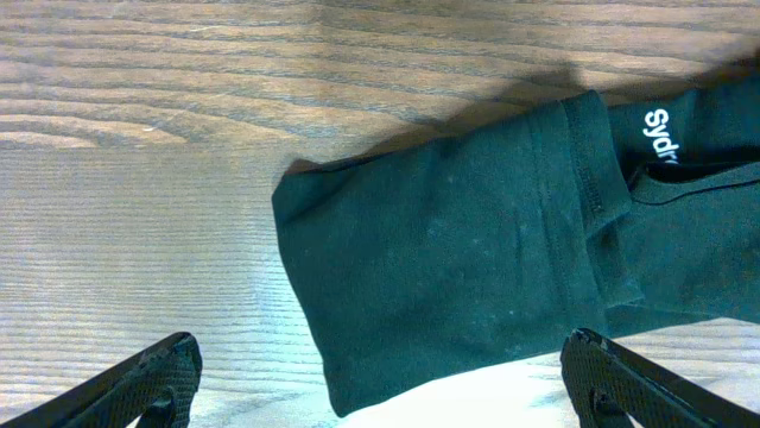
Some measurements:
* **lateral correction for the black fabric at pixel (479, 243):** Right.
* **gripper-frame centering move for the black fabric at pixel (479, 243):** 5.5cm right / 3.9cm down.
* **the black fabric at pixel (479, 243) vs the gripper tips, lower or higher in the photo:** Higher.
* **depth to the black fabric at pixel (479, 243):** 21.9cm.
